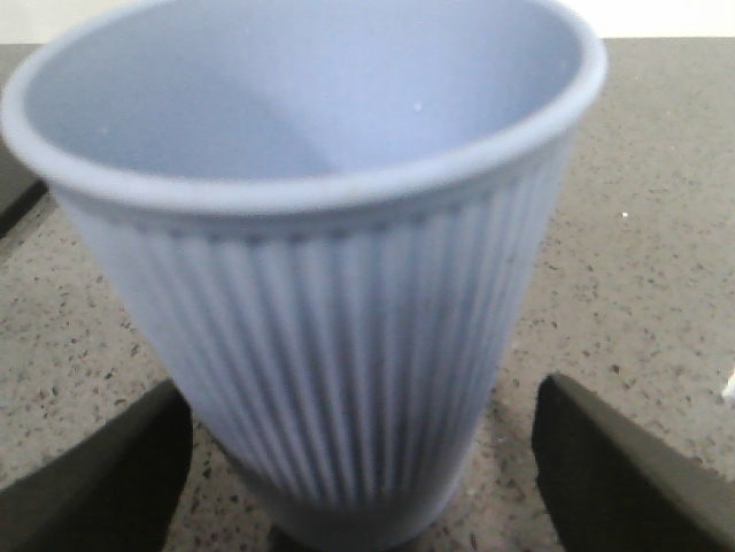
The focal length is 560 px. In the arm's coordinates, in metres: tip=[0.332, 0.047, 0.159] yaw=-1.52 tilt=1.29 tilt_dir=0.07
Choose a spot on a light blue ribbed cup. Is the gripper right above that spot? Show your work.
Light blue ribbed cup: at (307, 189)
Spot straight below the gripper: (389, 510)
Gap right in the image: about 0.000 m
Gap up in the image: about -0.028 m (as if seen from straight overhead; perspective puts the point's pixel above the landing spot)
Image right, in the arm's axes = (cos(yaw), sin(yaw)) = (cos(-1.52), sin(-1.52)) = (0.051, -0.999)
Image up, in the arm's axes = (-sin(yaw), cos(yaw)) = (0.999, 0.051)
Move = gap right * image right + gap up * image up = 0.000 * (0.051, -0.999) + (-0.028) * (0.999, 0.051) = (-0.028, -0.001) m
New position = tip + move = (0.332, 0.047) + (-0.028, -0.001) = (0.304, 0.046) m
Length of the move = sqrt((-0.028)^2 + (-0.001)^2) = 0.028 m
Lined up (within 0.02 m)? 0.028 >= 0.02, so no
